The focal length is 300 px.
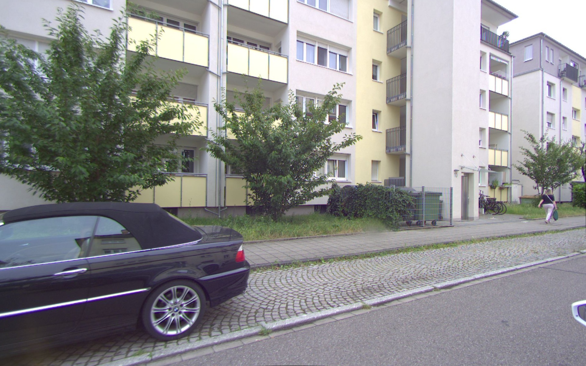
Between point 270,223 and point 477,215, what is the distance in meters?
12.0

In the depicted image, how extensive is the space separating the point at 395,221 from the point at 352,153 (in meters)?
6.21

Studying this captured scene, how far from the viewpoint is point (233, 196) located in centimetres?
1295

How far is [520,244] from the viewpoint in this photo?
8.54 meters

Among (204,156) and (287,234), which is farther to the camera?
(204,156)

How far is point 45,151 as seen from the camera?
263 inches

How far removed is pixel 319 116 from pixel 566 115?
114 feet

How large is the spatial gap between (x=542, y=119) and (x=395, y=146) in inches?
825

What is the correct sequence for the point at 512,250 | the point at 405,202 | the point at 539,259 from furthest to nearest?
the point at 405,202
the point at 512,250
the point at 539,259

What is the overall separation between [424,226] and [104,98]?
10.7 metres

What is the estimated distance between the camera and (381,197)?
35.4ft

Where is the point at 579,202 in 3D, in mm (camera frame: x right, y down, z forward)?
(21220, 1265, 22425)

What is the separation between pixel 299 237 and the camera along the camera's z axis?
8.41 metres

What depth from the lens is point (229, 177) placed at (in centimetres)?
1287

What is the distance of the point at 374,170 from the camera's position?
17.4 m

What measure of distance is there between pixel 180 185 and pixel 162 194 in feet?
2.37

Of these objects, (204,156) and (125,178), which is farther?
(204,156)

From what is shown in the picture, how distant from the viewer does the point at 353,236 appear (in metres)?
8.64

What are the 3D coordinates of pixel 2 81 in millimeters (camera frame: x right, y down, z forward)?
(-6475, -2201, 6657)

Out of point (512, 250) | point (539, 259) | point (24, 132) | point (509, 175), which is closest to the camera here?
point (24, 132)

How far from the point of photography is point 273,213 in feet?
35.2

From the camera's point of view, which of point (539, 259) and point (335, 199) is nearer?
point (539, 259)

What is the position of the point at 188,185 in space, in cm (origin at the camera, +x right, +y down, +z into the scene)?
(-425, 2, 1200)
